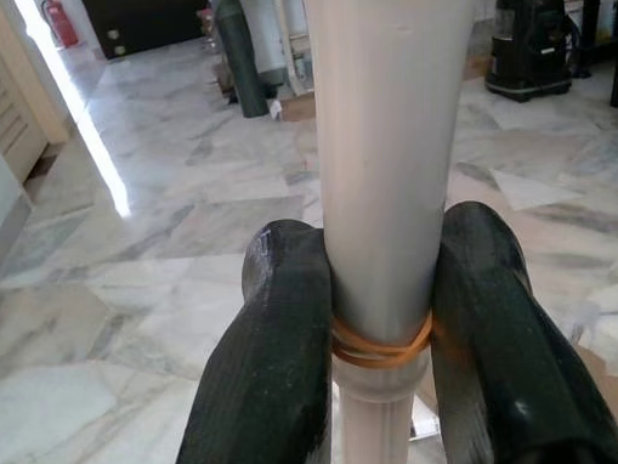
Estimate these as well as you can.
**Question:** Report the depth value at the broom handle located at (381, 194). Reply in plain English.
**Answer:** The estimated depth of the broom handle located at (381, 194) from the camera is 0.072 m.

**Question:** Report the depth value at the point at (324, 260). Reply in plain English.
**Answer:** The estimated depth of the point at (324, 260) from the camera is 0.083 m.

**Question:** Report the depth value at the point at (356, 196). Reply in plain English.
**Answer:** The estimated depth of the point at (356, 196) from the camera is 0.073 m.

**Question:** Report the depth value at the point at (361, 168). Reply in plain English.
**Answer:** The estimated depth of the point at (361, 168) from the camera is 0.070 m.

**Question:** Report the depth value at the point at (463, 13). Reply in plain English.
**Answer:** The estimated depth of the point at (463, 13) from the camera is 0.062 m.

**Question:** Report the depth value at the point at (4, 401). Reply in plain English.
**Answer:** The estimated depth of the point at (4, 401) from the camera is 1.126 m.

